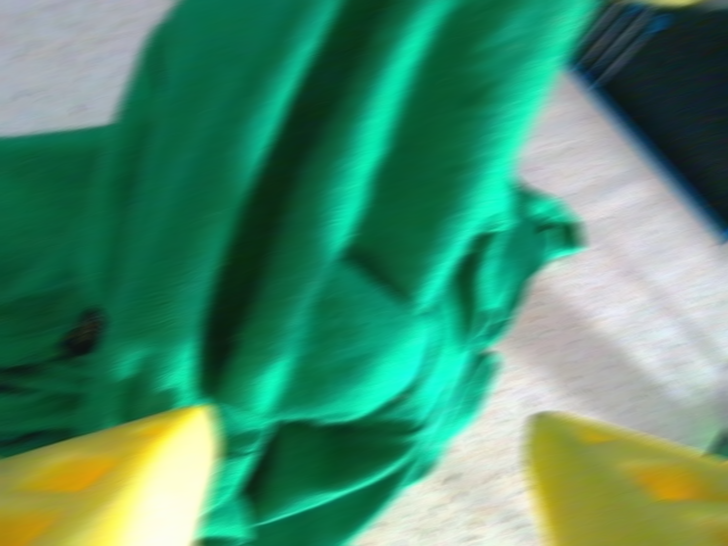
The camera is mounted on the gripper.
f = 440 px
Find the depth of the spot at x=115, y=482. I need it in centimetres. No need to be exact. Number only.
6
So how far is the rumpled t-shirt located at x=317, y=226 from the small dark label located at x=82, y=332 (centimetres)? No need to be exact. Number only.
13
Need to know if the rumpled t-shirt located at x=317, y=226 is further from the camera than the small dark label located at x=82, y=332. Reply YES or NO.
NO.
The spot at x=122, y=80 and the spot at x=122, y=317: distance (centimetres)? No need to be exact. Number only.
26
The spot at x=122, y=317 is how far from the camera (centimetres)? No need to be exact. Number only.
9
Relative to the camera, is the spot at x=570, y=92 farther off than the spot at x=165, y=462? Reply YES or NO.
YES.
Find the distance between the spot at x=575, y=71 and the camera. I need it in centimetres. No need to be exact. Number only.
59
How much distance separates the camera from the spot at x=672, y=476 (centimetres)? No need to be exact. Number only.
7
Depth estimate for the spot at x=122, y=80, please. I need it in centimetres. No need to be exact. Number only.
28
